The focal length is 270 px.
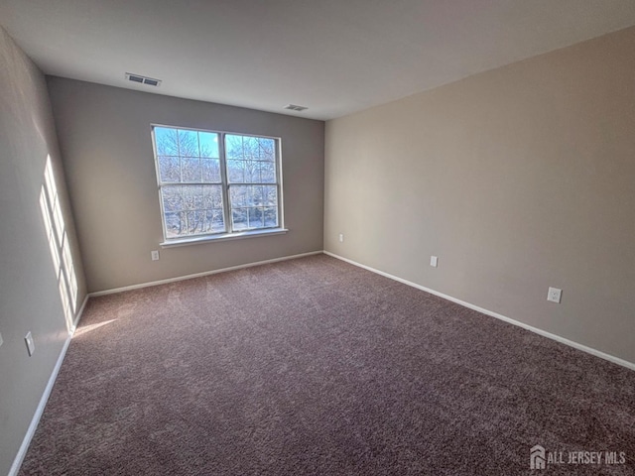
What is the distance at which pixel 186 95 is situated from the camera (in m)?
3.18

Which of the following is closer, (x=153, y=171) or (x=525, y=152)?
(x=525, y=152)

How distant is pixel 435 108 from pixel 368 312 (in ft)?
7.53

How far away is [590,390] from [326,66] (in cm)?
304

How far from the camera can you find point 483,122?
254 cm

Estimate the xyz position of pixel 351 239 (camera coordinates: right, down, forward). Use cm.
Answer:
(55, 2, 434)

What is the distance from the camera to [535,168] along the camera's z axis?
225cm

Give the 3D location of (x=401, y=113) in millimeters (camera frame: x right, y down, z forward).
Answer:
(1018, -1512, 3268)

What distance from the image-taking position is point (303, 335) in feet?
7.73

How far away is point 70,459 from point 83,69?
9.82ft

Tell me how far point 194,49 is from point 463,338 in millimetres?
3181

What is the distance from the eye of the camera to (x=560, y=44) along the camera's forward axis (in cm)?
196

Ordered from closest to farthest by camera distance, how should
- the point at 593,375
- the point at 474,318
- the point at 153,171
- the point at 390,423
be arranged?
the point at 390,423 → the point at 593,375 → the point at 474,318 → the point at 153,171

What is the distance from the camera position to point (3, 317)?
1.32 metres

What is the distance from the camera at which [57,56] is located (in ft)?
7.16

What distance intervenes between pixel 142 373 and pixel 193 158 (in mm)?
2611

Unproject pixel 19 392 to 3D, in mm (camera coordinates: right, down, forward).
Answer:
(-1529, 791, 1380)

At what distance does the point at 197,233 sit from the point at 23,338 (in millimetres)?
2333

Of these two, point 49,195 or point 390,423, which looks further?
point 49,195

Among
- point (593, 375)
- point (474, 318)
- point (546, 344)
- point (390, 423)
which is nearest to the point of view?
point (390, 423)

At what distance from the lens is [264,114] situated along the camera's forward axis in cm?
389

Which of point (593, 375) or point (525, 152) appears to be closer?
point (593, 375)

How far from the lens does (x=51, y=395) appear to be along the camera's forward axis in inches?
66.7
